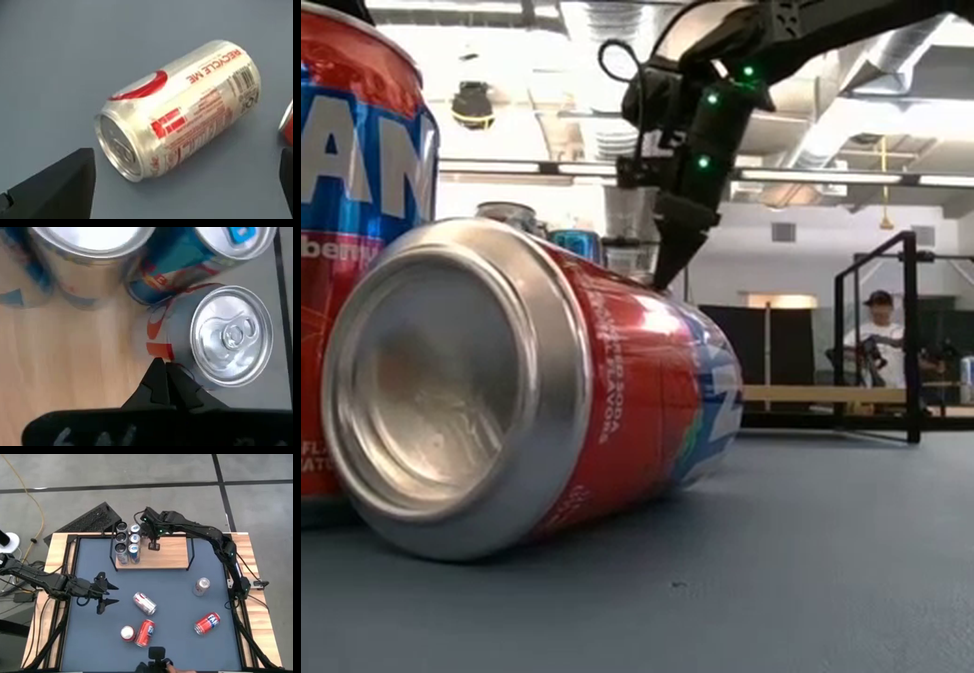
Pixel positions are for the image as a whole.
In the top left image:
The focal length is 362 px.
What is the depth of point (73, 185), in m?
0.085
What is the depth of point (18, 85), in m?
0.303
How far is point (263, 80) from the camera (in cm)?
34.2
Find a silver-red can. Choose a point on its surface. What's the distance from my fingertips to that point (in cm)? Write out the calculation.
Where the fingertips would meet: pixel (188, 164), depth ≈ 11.0 cm
Silver-red can: pixel (178, 109), depth ≈ 23.3 cm
Ahead = object depth - fingertip depth = 23.3 - 11.0 = 12.3 cm
Right of the fingertips ≈ 0.5 cm
Down from the fingertips ≈ -1.4 cm
Straight-line distance = sqrt(ahead^2 + right^2 + down^2) = sqrt(12.3^2 + 0.5^2 + (-1.4)^2) = 12.4 cm
